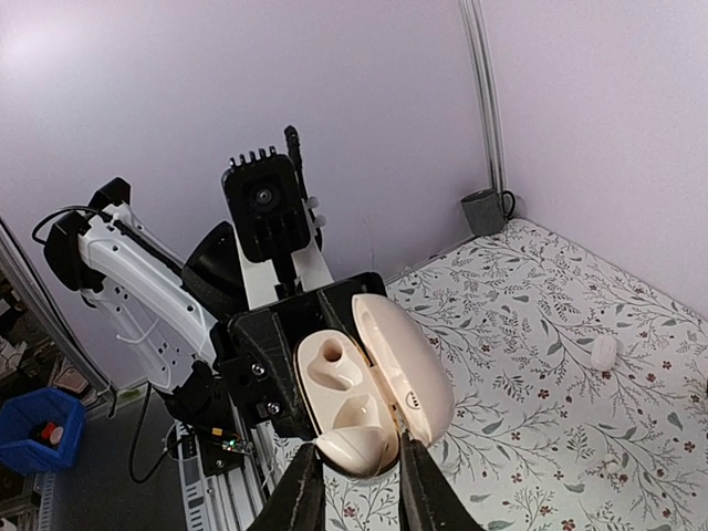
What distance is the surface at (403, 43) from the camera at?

648 millimeters

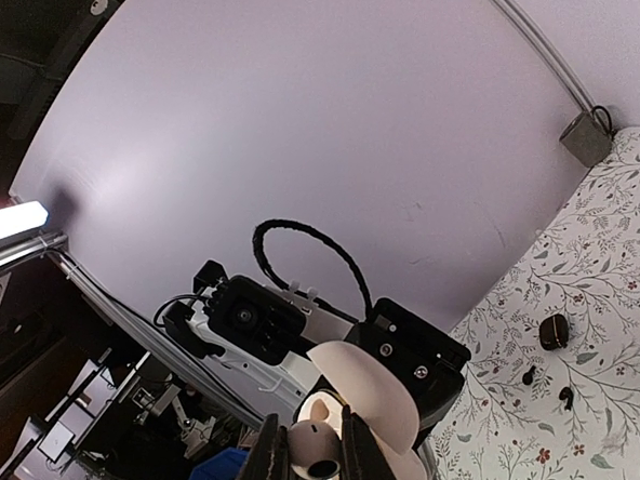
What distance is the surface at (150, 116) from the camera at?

636 millimeters

